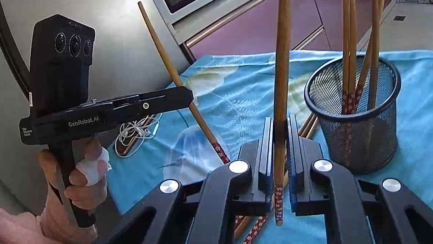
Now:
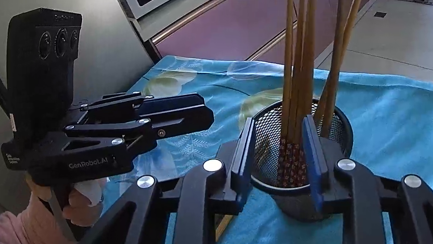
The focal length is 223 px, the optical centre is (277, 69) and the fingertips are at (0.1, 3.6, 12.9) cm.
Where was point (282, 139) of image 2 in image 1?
[344, 92]
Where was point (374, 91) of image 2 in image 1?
[406, 64]
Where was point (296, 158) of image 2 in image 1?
[355, 105]
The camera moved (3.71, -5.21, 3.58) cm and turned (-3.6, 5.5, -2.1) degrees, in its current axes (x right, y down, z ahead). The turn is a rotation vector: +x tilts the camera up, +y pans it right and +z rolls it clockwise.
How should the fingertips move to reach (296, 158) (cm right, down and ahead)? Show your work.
Match in image 1: (355, 105)
Lens distortion: small
Corrected for the turn = (355, 105) rotated by (3.6, -5.5, 2.1) degrees = (330, 92)
Disparity in y = 92 - 158 = -66 px
Pixels from centre = 92 - 69 = 23 px
Depth = (focal length * move down - pixels from centre * move ahead) / disparity = (223 * (-5.21) - 23 * 3.58) / (-66) = (-1161.83 - 82.34) / (-66) = -1244.17 / (-66) = 18.9 cm
Right of the camera ≈ 1.7 cm
Down from the camera ≈ 8.0 cm
From the fingertips = (right, down, depth) - fingertips = (1.7, 8.0, 18.9) - (0.1, 3.6, 12.9) = (1.6, 4.4, 6.0) cm
If I closed now, would that point be between the fingertips? no
